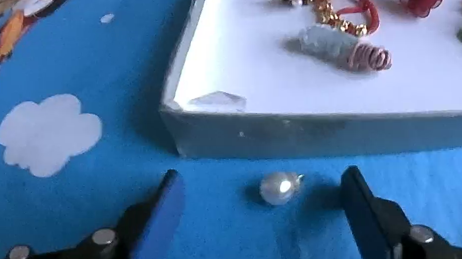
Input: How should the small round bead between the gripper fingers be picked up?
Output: Gently, so it doesn't roll away
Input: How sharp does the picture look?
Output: The picture is rather soft and slightly blurry.
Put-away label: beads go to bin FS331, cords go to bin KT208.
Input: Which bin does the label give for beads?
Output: Bin FS331
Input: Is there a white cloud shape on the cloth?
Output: Yes, on the left
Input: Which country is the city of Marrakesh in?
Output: Morocco
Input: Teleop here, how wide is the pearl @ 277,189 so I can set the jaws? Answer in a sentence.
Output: The pearl @ 277,189 has a width of 1.7 cm.
